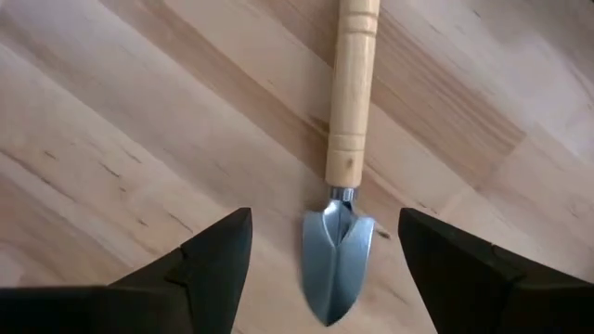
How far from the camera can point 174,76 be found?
14.4 cm

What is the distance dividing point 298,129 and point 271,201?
0.04 meters

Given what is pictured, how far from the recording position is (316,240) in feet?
0.50

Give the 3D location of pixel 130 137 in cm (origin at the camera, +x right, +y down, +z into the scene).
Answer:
(-8.6, -1.5, 14.9)

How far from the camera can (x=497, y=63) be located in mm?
146

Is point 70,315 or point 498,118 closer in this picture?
point 70,315

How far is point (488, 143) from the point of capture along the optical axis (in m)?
0.15

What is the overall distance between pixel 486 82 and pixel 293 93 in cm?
9.5

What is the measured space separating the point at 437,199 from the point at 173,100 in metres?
0.14

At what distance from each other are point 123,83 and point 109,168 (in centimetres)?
4.3

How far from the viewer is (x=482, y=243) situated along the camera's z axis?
76 millimetres

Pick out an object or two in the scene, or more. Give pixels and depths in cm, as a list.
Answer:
- metal blade (336,264): 15.2 cm

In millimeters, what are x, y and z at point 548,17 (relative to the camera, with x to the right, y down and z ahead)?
(117, -72, 143)

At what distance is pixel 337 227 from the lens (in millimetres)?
150

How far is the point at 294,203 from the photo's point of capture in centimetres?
15.6

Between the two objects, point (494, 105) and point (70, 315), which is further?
point (494, 105)

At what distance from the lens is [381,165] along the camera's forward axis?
154mm
